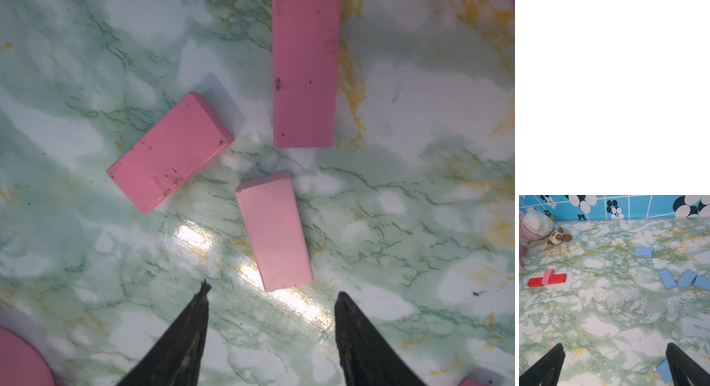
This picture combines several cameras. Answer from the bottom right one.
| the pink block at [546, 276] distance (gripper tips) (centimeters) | 41 |
